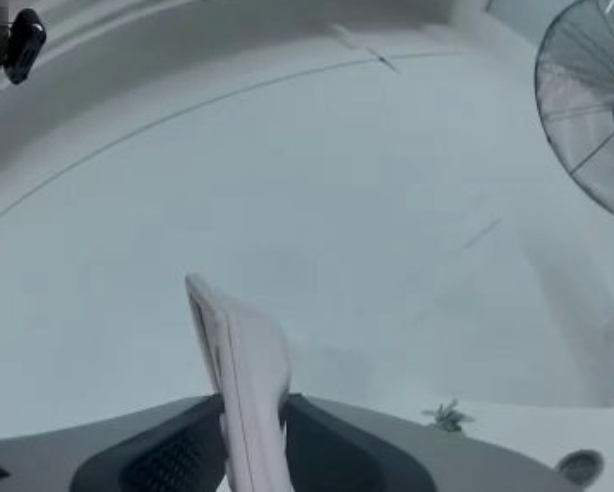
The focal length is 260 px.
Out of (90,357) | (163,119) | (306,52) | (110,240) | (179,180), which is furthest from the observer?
(306,52)

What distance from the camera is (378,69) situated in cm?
122.7

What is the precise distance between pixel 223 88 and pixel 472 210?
1156 millimetres

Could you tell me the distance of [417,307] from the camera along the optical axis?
2.355 ft

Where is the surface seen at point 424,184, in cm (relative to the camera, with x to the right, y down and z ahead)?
(42.6, -22.3, 90.7)

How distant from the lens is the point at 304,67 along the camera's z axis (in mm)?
1178

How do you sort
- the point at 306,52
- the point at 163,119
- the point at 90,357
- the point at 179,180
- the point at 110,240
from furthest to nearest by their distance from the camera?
the point at 306,52 > the point at 163,119 > the point at 179,180 > the point at 110,240 > the point at 90,357

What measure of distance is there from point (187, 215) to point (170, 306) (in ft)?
0.979

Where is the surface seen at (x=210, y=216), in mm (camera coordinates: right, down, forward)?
(-304, -95, 779)

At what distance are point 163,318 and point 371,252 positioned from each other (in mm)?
632

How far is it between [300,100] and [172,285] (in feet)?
3.002

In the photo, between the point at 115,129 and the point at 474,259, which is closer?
the point at 474,259

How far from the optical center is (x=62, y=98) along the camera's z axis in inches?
41.67

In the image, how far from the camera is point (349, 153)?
0.937 meters

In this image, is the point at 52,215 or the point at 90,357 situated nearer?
the point at 90,357

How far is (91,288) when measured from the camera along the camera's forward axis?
630 mm

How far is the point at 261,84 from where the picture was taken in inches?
42.84

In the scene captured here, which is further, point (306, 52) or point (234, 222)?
point (306, 52)

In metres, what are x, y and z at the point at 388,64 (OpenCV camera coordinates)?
(0.467, -0.988, 1.263)

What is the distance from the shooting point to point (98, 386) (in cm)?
51.8

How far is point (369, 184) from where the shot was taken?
884mm

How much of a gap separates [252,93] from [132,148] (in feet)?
1.880

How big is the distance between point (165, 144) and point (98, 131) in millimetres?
429
